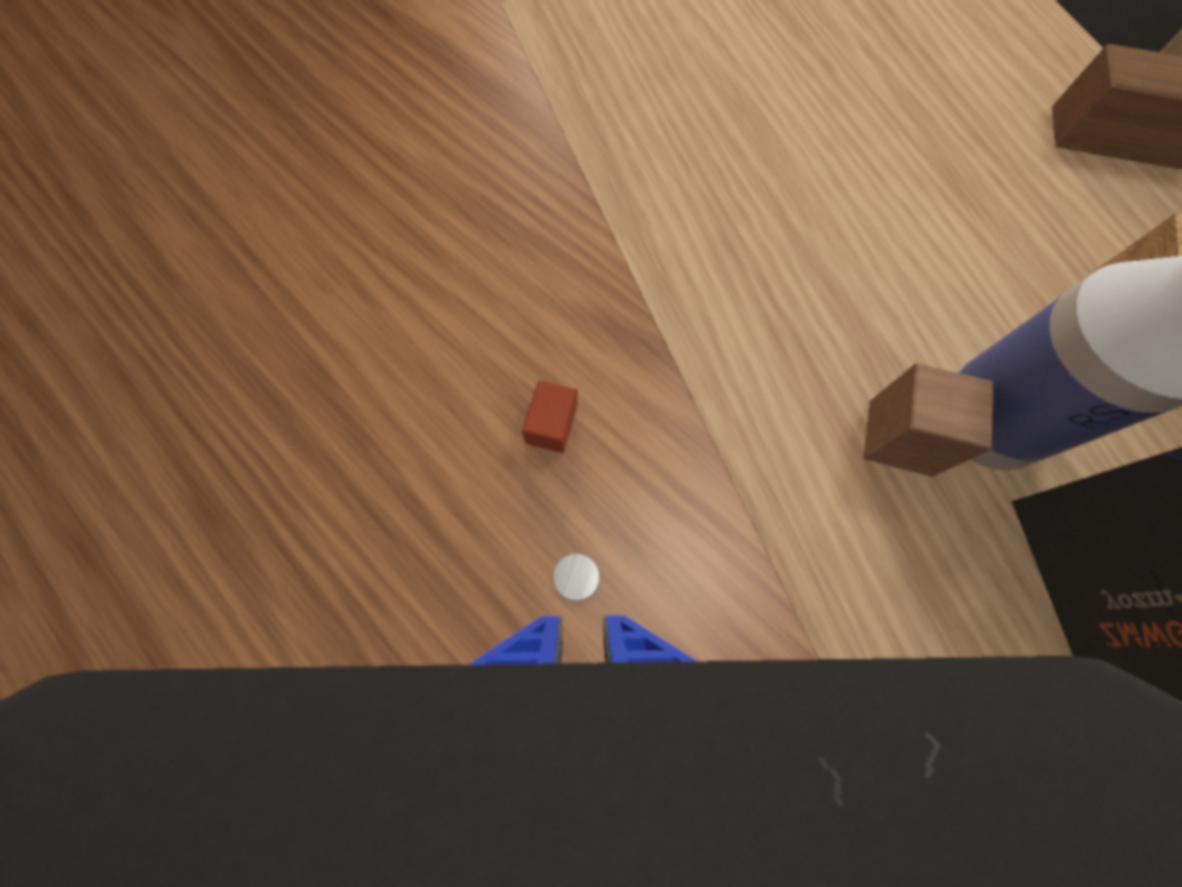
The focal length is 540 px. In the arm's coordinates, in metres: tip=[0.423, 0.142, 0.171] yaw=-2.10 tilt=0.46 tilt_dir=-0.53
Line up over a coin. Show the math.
Coin: at (577, 577)
Where the gripper would land: (582, 633)
Gap right in the image ≈ -0.002 m
Gap up in the image ≈ 0.024 m
Image right, in the arm's axes = (cos(yaw), sin(yaw)) = (cos(-2.10), sin(-2.10)) = (-0.505, -0.863)
Image up, in the arm's axes = (-sin(yaw), cos(yaw)) = (0.863, -0.505)
Move = gap right × image right + gap up × image up = -0.002 × (-0.505, -0.863) + 0.024 × (0.863, -0.505) = (0.022, -0.010) m
New position = tip + move = (0.423, 0.142) + (0.022, -0.010) = (0.445, 0.132) m
Length of the move = √(0.022² + (-0.010)²) = 0.024 m
Lined up before the move (within 0.02 m)? 0.024 ≥ 0.02, so no
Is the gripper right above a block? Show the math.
Block: at (550, 416)
Where the gripper would land: (582, 633)
Gap right in the image ≈ -0.014 m
Gap up in the image ≈ 0.095 m
Image right, in the arm's axes = (cos(yaw), sin(yaw)) = (cos(-2.10), sin(-2.10)) = (-0.505, -0.863)
Image up, in the arm's axes = (-sin(yaw), cos(yaw)) = (0.863, -0.505)
Move = gap right × image right + gap up × image up = -0.014 × (-0.505, -0.863) + 0.095 × (0.863, -0.505) = (0.089, -0.036) m
New position = tip + move = (0.423, 0.142) + (0.089, -0.036) = (0.512, 0.106) m
Length of the move = √(0.089² + (-0.036)²) = 0.096 m
Lined up (within 0.02 m)? 0.096 ≥ 0.02, so no
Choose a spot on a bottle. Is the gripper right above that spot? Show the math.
Bottle: at (1085, 363)
Where the gripper would land: (582, 633)
Gap right in the image ≈ 0.181 m
Gap up in the image ≈ 0.089 m
Image right, in the arm's axes = (cos(yaw), sin(yaw)) = (cos(-2.10), sin(-2.10)) = (-0.505, -0.863)
Image up, in the arm's axes = (-sin(yaw), cos(yaw)) = (0.863, -0.505)
Move = gap right × image right + gap up × image up = 0.181 × (-0.505, -0.863) + 0.089 × (0.863, -0.505) = (-0.015, -0.201) m
New position = tip + move = (0.423, 0.142) + (-0.015, -0.201) = (0.408, -0.059) m
Length of the move = √((-0.015)² + (-0.201)²) = 0.202 m
Lined up (within 0.02 m)? 0.202 ≥ 0.02, so no
